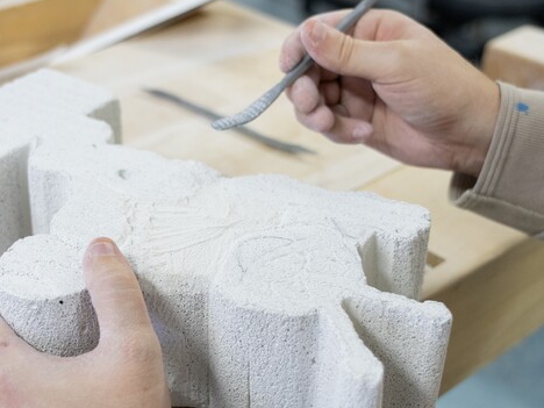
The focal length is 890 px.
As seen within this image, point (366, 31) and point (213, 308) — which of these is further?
point (366, 31)

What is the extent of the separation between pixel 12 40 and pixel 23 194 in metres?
0.53

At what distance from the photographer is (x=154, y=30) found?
1407mm

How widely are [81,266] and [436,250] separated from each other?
1.38ft

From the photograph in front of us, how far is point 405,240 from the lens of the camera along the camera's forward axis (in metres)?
0.74

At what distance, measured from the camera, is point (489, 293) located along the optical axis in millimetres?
973

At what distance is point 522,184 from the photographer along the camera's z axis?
97 cm

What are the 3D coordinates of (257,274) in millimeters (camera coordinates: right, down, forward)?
(-11, 54, 679)

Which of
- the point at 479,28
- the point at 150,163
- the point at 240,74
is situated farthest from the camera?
the point at 479,28

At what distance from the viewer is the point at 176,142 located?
111 centimetres

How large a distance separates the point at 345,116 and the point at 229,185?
0.96 ft

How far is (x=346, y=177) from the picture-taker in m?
1.05

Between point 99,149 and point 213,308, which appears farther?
point 99,149

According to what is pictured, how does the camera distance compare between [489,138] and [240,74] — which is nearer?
[489,138]

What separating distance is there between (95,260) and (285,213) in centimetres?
18

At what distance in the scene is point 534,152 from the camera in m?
0.96

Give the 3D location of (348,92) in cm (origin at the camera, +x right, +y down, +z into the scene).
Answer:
(9, -13, 105)

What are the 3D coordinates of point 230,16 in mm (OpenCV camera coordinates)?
(-68, -305, 1466)

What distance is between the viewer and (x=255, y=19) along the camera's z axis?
1.46 metres

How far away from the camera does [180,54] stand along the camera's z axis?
1350 mm

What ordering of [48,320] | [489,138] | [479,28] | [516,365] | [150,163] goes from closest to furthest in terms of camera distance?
1. [48,320]
2. [150,163]
3. [489,138]
4. [516,365]
5. [479,28]

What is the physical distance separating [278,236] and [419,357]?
0.48 ft

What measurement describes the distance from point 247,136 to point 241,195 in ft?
1.18
